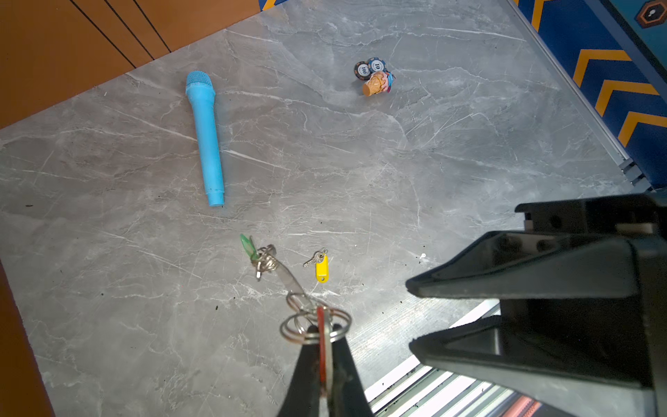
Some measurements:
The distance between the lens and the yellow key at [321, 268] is 41.9 cm.
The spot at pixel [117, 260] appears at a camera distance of 40.3 cm.
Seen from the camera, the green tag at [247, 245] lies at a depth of 41.5 cm.
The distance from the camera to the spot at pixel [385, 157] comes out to 46.5 cm.
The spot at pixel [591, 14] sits 50.4 cm from the camera.
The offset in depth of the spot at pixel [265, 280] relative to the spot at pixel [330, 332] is 32.7 cm.
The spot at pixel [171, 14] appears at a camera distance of 42.1 cm.
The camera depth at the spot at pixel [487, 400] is 40.3 cm.
